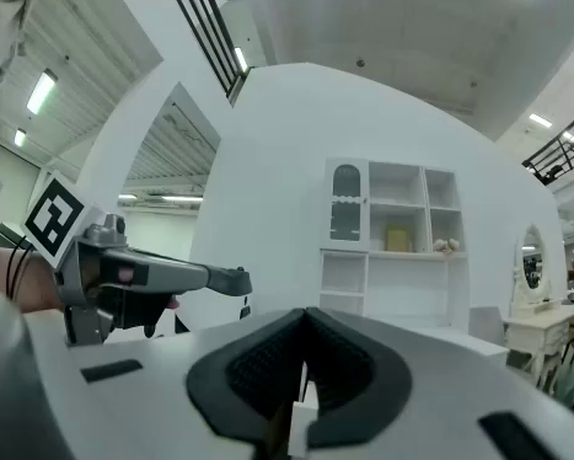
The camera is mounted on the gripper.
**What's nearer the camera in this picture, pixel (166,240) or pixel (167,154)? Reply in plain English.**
Looks like pixel (167,154).

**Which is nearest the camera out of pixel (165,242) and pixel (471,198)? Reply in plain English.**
Pixel (471,198) sits closer.

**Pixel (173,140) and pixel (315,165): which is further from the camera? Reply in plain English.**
Pixel (173,140) is the farther one.

